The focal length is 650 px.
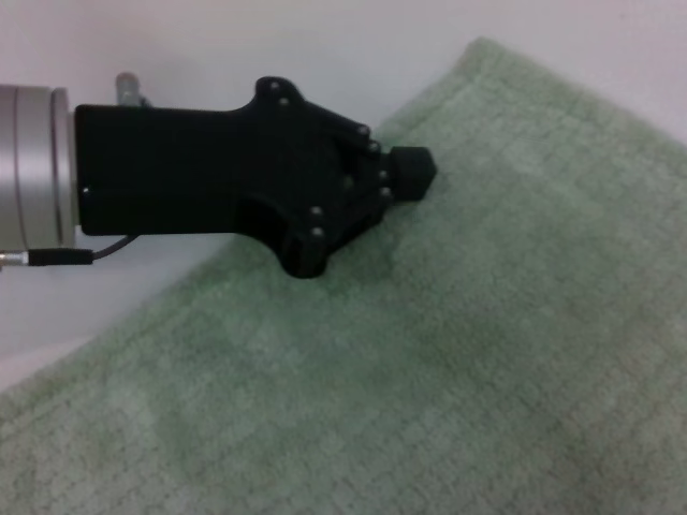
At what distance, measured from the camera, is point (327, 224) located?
9.01 inches

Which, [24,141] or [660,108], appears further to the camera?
[660,108]

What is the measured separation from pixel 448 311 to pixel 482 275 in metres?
0.021

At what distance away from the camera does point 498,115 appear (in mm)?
301

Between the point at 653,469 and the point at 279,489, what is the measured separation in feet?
0.413

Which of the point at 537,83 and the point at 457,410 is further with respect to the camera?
the point at 537,83

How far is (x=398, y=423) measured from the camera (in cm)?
23.6

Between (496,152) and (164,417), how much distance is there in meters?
0.178

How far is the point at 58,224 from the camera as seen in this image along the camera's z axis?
0.213 meters

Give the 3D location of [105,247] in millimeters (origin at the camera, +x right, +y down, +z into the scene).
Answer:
(-111, -5, 296)

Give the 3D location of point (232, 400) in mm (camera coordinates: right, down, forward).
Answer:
(-45, 54, 250)

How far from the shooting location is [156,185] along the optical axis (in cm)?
21.8

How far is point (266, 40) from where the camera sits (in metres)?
0.365

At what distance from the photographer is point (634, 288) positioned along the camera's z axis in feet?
0.818

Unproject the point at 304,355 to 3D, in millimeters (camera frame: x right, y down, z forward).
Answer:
(-18, 38, 255)

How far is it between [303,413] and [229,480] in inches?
1.37

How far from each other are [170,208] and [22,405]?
11.0 centimetres

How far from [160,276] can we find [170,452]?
0.261ft

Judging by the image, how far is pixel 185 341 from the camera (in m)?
0.266

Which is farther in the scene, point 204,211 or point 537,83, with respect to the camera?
point 537,83

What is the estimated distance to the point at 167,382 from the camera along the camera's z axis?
258 mm
